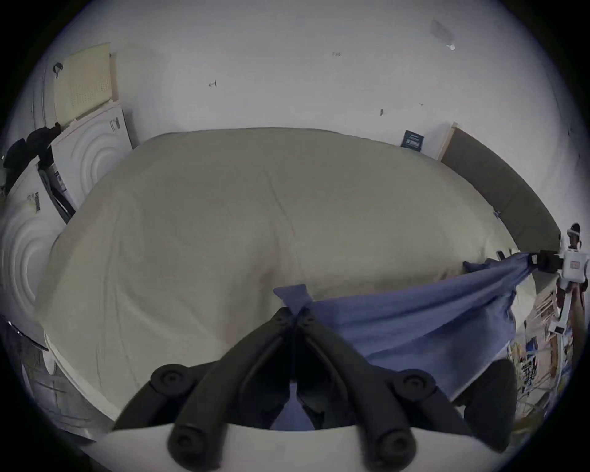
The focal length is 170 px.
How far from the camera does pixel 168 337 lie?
179 millimetres

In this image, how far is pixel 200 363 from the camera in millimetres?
168

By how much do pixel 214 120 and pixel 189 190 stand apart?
0.715 m

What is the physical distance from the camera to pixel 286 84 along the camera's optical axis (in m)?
0.686

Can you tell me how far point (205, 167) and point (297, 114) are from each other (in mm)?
650

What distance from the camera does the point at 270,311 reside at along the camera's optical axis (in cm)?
22.9

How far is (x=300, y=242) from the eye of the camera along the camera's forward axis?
31.0 centimetres

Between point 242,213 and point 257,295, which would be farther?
point 242,213

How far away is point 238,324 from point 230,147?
0.611 meters

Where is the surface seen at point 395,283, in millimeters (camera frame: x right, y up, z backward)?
(179, -84, -272)

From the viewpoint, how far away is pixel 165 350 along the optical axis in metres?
0.165

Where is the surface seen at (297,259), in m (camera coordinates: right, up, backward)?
(0.004, -0.037, -0.287)

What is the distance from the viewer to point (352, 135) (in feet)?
2.979

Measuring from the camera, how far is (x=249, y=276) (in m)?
0.260

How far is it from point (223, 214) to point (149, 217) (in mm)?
197

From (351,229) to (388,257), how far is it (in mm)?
94

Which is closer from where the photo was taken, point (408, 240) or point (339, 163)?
point (408, 240)

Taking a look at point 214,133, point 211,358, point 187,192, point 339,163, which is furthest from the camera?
point 214,133

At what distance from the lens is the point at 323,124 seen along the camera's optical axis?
0.863 metres

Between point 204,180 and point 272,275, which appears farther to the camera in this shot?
point 204,180

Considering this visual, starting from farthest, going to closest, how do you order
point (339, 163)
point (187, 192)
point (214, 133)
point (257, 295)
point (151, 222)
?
point (214, 133) > point (339, 163) > point (187, 192) > point (151, 222) > point (257, 295)

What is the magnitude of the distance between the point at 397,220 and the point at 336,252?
0.208 m

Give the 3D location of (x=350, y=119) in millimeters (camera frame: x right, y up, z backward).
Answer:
(322, 685, -839)
